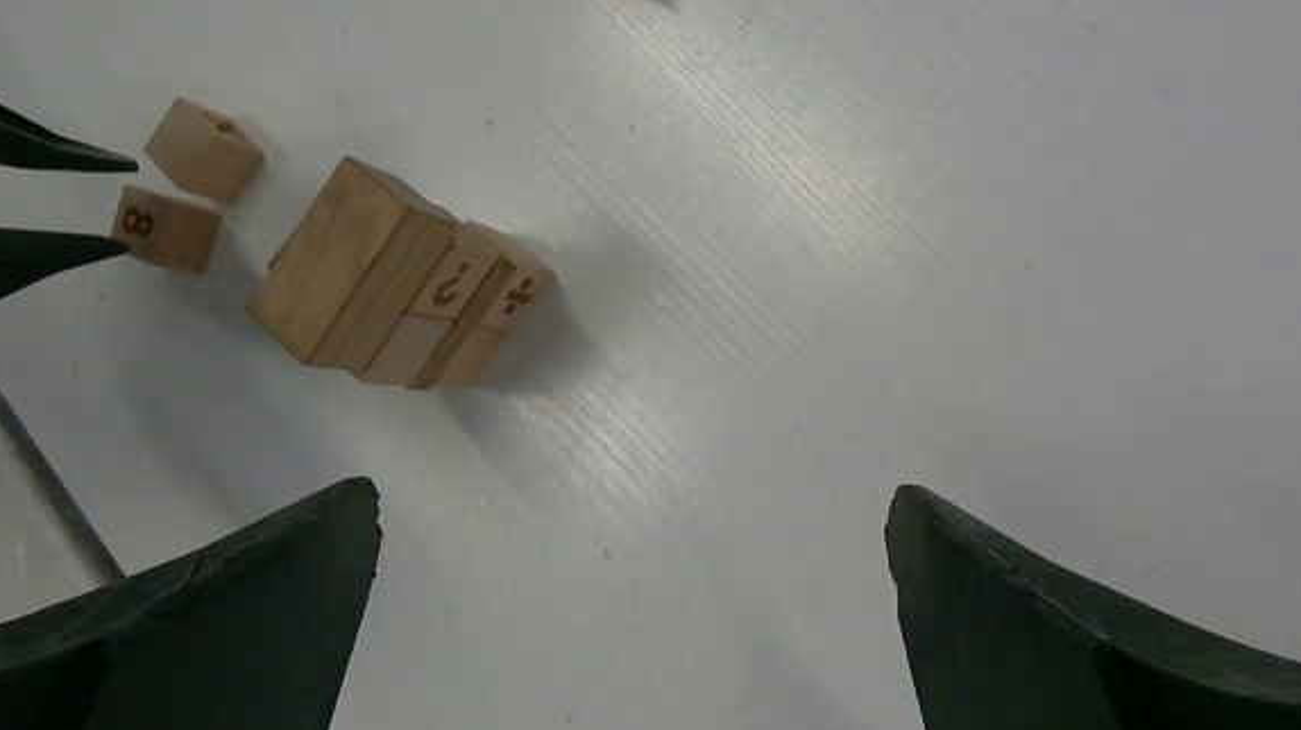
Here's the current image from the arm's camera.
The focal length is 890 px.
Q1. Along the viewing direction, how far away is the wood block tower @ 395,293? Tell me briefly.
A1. I'd estimate 0.281 m.

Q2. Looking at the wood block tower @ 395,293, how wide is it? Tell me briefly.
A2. roughly 0.063 m

